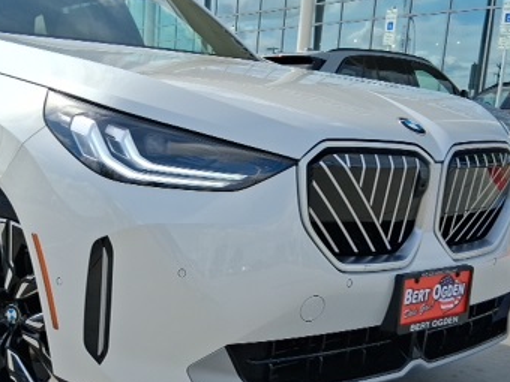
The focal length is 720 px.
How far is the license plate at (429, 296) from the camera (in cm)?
195.6
